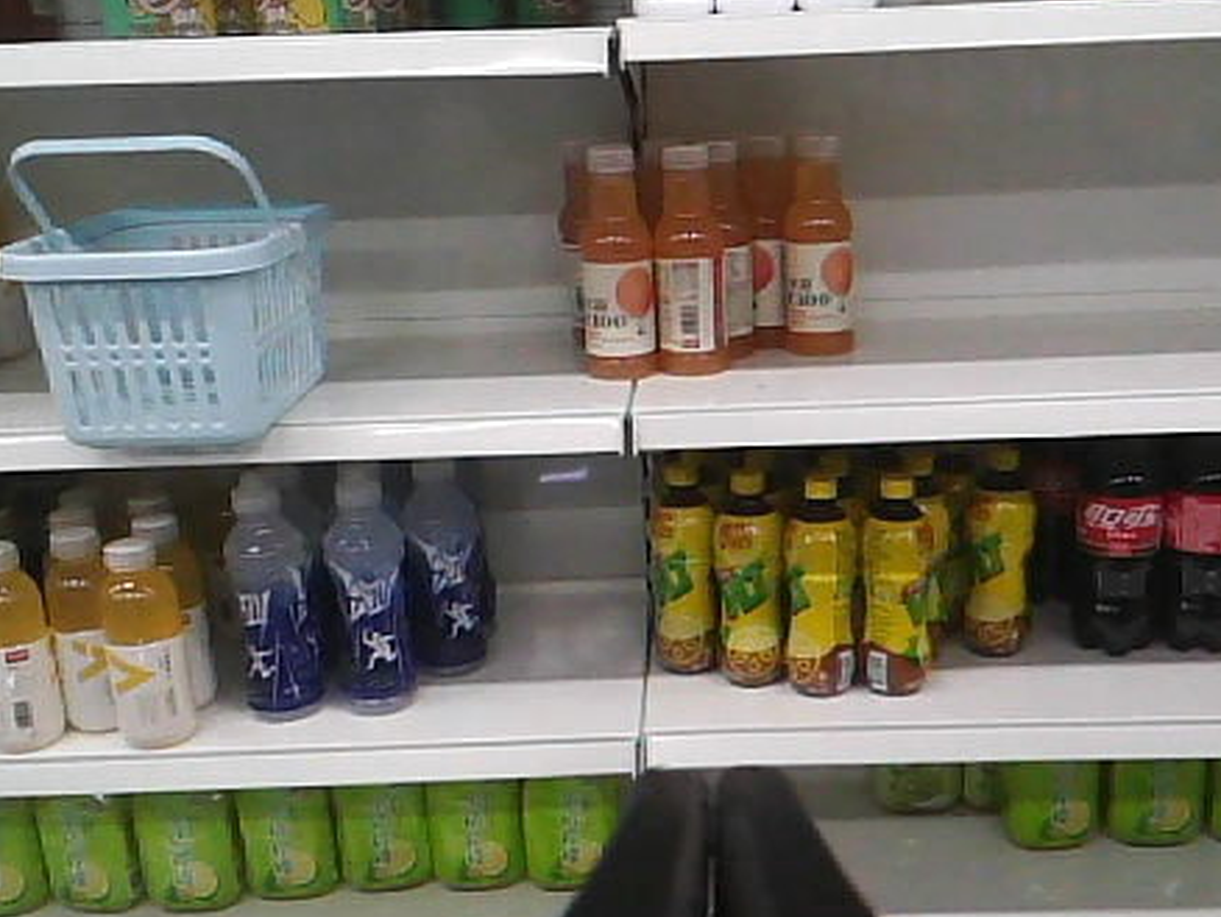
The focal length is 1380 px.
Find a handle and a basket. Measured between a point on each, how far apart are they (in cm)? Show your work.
Handle: at (43, 146), depth ~ 99.8 cm
Basket: at (179, 319), depth ~ 101.7 cm
Difference across the image ~ 15.1 cm
Depth difference = 101.7 - 99.8 = 1.9 cm
Total distance = sqrt(difference across the image**2 + depth difference**2) = sqrt(15.1**2 + 1.9**2) = 15.2 cm
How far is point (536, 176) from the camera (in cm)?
139.6
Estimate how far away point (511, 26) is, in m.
1.294
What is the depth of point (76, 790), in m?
1.228
